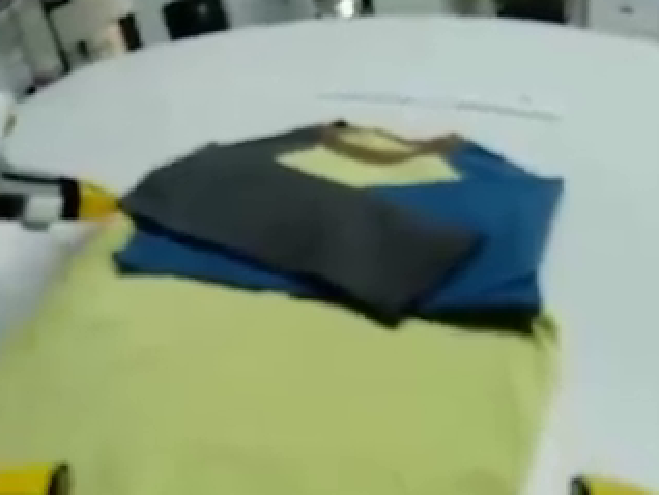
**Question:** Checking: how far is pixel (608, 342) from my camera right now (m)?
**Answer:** 0.189 m

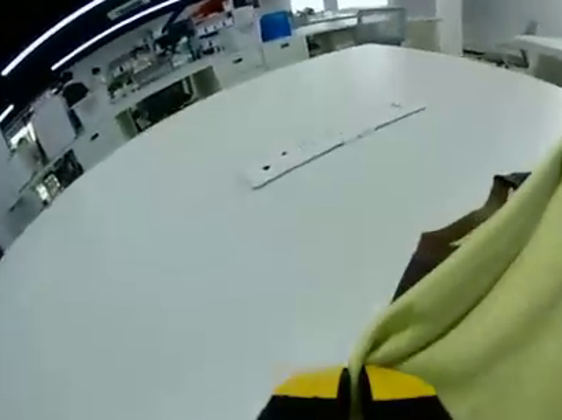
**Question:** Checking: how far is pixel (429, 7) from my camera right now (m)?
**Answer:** 2.907 m

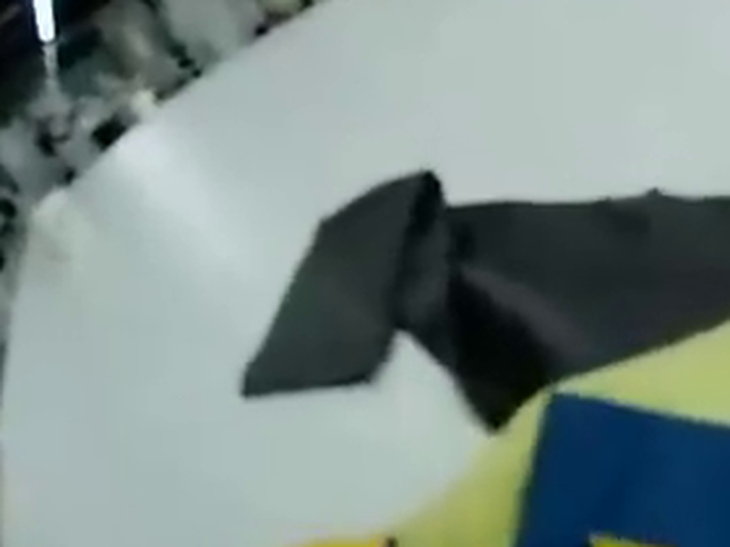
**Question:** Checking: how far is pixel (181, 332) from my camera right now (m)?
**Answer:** 0.362 m

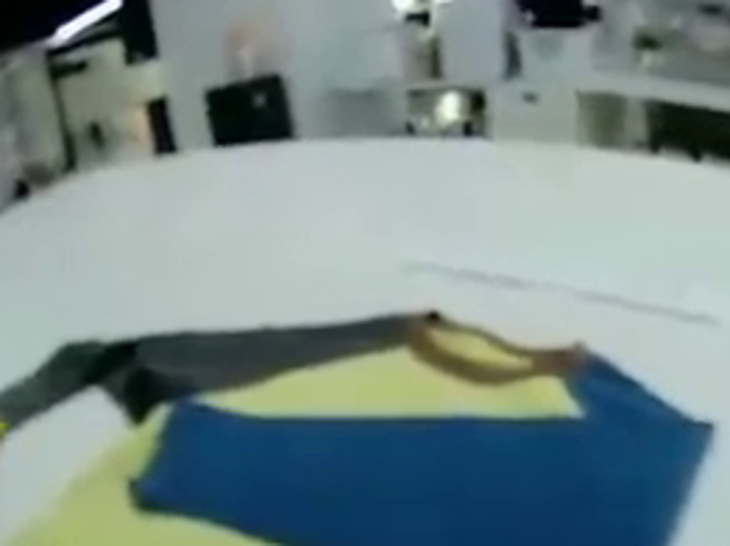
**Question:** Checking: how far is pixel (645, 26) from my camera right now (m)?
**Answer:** 5.231 m

